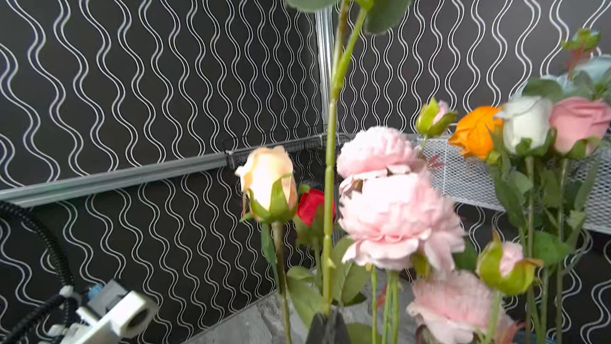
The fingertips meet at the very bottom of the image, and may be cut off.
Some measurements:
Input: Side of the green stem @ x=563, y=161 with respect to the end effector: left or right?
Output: Right
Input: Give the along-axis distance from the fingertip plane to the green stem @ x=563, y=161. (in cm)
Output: 18.4cm
